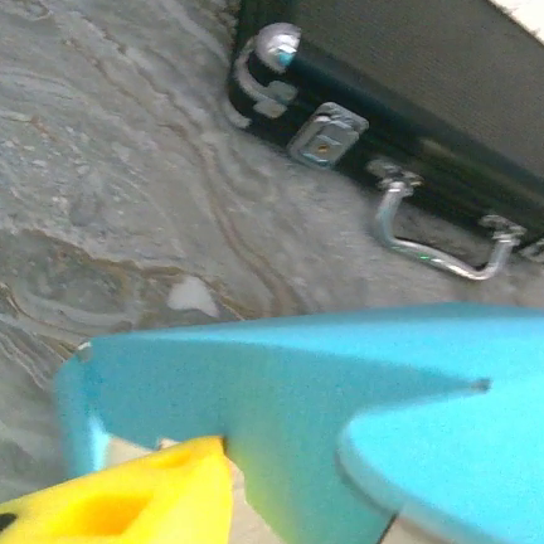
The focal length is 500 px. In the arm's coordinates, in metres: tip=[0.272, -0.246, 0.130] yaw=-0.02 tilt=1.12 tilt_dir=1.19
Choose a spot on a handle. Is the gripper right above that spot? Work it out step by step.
Handle: pixel (422, 246)
Where the gripper would land: (158, 517)
Error right in the image: about 0.126 m
Error up in the image: about 0.160 m
Image right, in the arm's axes = (cos(yaw), sin(yaw)) = (cos(-0.02), sin(-0.02)) = (1.000, -0.020)
Image up, in the arm's axes = (-sin(yaw), cos(yaw)) = (0.020, 1.000)
Move = error right * image right + error up * image up = 0.126 * (1.000, -0.020) + 0.160 * (0.020, 1.000) = (0.129, 0.157) m
Goal = tip + move = (0.272, -0.246) + (0.129, 0.157) = (0.401, -0.089) m
Distance to move = sqrt(0.129^2 + 0.157^2) = 0.203 m
Lined up (within 0.02 m)? 0.203 >= 0.02, so no
